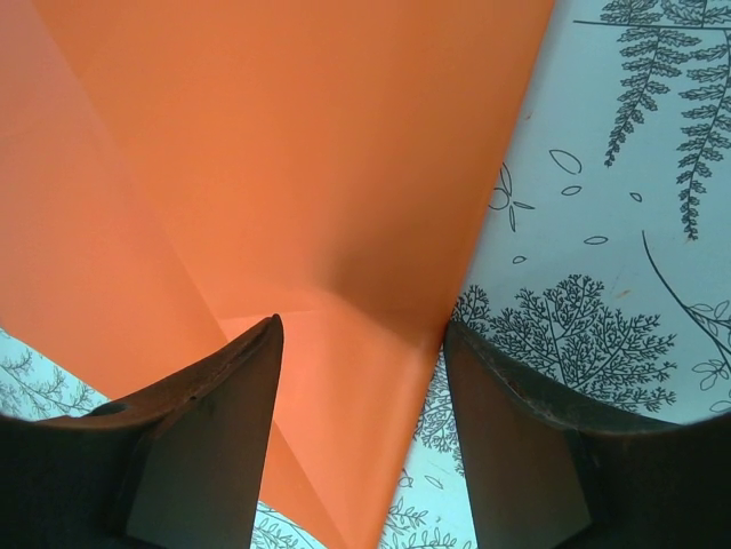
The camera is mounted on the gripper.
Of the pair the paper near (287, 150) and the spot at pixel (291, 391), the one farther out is the spot at pixel (291, 391).
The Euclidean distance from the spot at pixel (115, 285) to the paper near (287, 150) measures 12.8 cm.
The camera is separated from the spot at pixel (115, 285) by 22.4 cm.
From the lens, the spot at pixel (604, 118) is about 11.6 cm away.
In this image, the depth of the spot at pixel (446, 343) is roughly 15.0 cm.
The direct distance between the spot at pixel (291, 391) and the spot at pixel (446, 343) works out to 7.4 cm.
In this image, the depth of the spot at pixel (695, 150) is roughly 10.9 cm.
